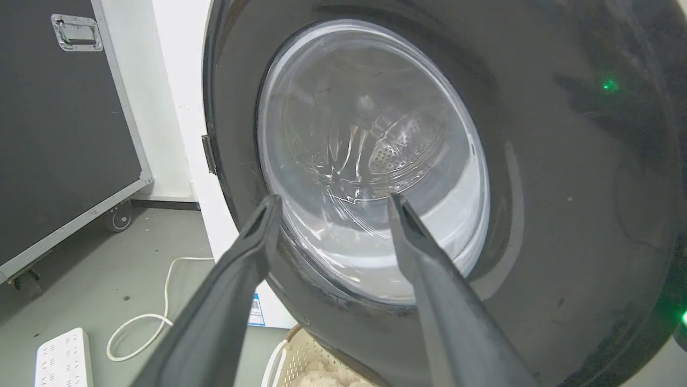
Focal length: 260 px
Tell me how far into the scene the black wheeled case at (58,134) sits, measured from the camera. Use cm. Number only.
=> 76.5
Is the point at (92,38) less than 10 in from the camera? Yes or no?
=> No
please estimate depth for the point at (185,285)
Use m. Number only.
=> 0.774
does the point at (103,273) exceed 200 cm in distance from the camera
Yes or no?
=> No
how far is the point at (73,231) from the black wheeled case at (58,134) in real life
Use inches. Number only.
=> 12.4
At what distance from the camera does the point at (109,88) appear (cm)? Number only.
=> 89.8
